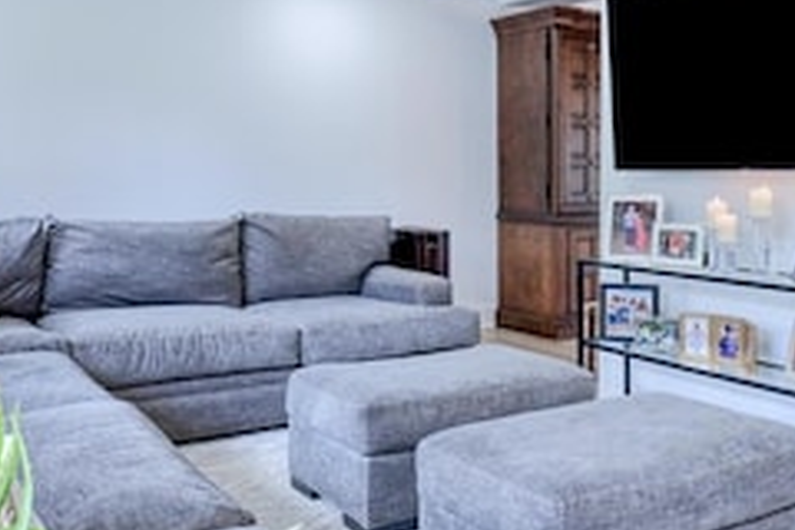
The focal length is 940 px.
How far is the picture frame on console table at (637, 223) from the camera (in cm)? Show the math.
Edges: (635, 195), (635, 258)
Actual span ~ 29.0 cm
Apparent span = 258 - 195 = 63 px
Depth = focal length * actual span / apparent span = 940 * 29.0 / 63 = 432.7 cm
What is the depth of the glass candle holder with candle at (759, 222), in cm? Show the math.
Edges: (762, 183), (759, 271)
Actual span ~ 36.5 cm
Apparent span = sqrt((762 - 759)**2 + (271 - 183)**2) = 88 px
Depth = focal length * actual span / apparent span = 940 * 36.5 / 88 = 389.9 cm
